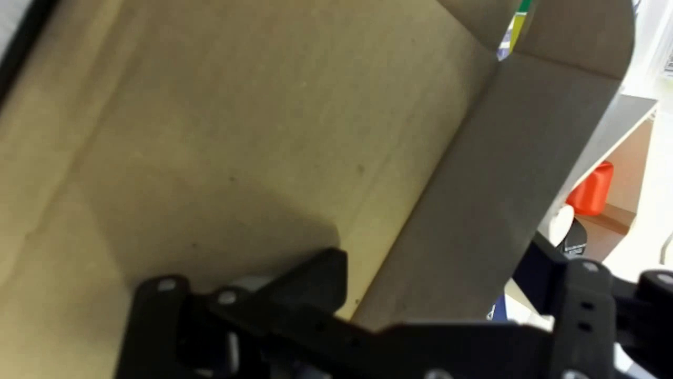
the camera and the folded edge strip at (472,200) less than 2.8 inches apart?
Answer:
No
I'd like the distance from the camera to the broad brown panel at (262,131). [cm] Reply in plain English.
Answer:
From the viewpoint of this photo, the broad brown panel at (262,131) is 12.6 centimetres away.
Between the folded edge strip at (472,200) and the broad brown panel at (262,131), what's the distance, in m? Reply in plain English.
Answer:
distance from the folded edge strip at (472,200) to the broad brown panel at (262,131) is roughly 0.090 metres
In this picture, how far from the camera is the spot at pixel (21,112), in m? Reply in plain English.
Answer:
The camera is separated from the spot at pixel (21,112) by 0.093 metres.
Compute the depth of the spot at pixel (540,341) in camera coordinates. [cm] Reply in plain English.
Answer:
The range from the camera to the spot at pixel (540,341) is 8.9 centimetres.
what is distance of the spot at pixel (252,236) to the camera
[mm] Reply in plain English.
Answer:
The distance between the lens and the spot at pixel (252,236) is 139 millimetres.
